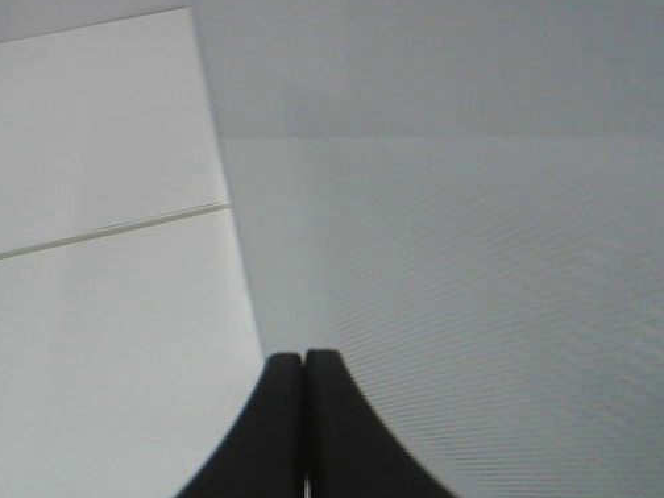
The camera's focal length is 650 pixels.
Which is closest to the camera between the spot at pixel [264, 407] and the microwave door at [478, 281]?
the spot at pixel [264, 407]
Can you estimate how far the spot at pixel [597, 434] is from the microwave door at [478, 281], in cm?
4.9 cm
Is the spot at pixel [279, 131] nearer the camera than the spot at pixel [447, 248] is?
no
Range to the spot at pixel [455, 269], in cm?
18.3 cm
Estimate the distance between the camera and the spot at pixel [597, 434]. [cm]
17.4 cm
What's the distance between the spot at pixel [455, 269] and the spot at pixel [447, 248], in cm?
0.7 cm
